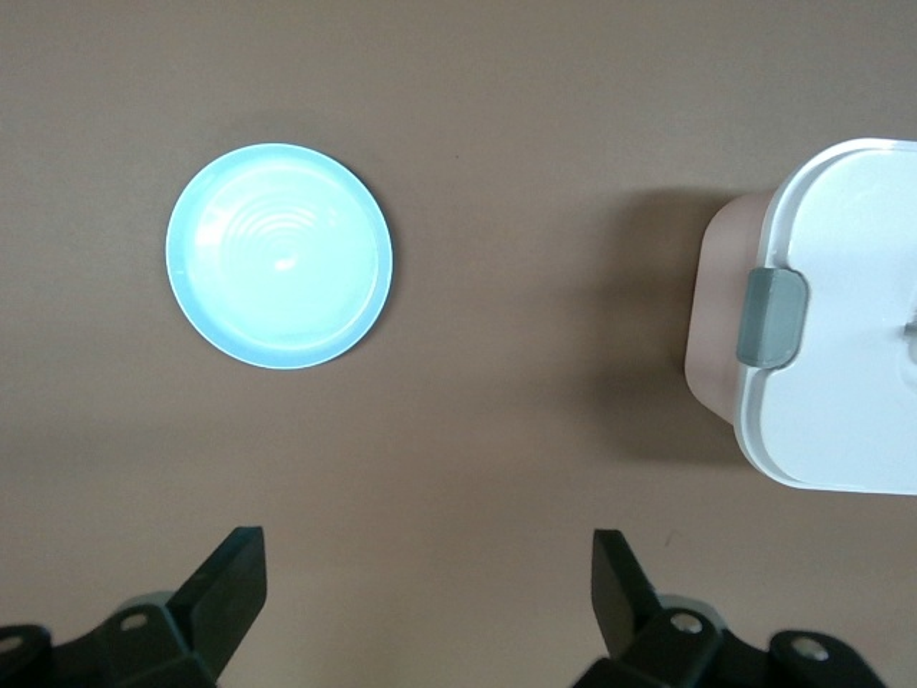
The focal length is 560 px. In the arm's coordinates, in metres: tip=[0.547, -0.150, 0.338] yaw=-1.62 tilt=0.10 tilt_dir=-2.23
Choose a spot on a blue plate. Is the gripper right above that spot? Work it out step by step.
Blue plate: pixel (278, 244)
Spot straight below the gripper: (420, 364)
Gap right in the image ≈ -0.118 m
Gap up in the image ≈ 0.109 m
Image right, in the arm's axes = (cos(yaw), sin(yaw)) = (cos(-1.62), sin(-1.62)) = (-0.049, -0.999)
Image up, in the arm's axes = (-sin(yaw), cos(yaw)) = (0.999, -0.049)
Move = gap right · image right + gap up · image up = -0.118 · (-0.049, -0.999) + 0.109 · (0.999, -0.049) = (0.115, 0.113) m
Target = tip + move = (0.547, -0.150) + (0.115, 0.113) = (0.662, -0.037) m
Distance to move = √(0.115² + 0.113²) = 0.161 m
Lined up (within 0.02 m)? 0.161 ≥ 0.02, so no
